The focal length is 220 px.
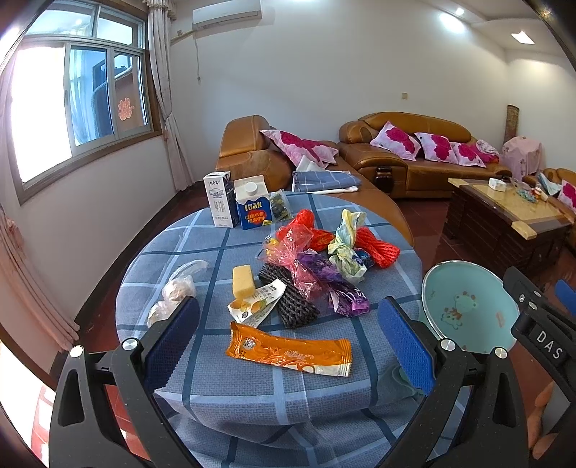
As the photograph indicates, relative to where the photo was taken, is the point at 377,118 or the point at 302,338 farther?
the point at 377,118

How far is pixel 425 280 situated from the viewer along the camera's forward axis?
1.032 ft

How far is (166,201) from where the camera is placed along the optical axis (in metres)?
2.17

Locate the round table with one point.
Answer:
(202, 382)

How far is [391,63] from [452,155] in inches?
54.84

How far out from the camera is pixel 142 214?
1716 millimetres

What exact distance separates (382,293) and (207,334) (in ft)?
0.83

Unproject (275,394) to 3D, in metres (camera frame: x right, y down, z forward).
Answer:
(-0.013, 0.162, 0.186)

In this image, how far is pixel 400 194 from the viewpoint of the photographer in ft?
6.07

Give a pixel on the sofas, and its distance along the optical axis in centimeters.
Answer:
(429, 174), 171.9 centimeters

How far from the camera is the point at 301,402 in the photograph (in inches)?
6.99

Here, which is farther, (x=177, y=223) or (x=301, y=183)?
(x=301, y=183)

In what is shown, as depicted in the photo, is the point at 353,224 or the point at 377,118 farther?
the point at 377,118

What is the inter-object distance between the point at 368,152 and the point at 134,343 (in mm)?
2039

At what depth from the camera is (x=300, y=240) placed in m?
0.33

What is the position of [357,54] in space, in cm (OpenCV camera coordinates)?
(83.4, -218.9, 191.0)

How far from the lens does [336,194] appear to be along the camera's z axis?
3.795 ft

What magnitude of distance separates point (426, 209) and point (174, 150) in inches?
106.87

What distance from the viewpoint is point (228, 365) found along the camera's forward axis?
0.722ft
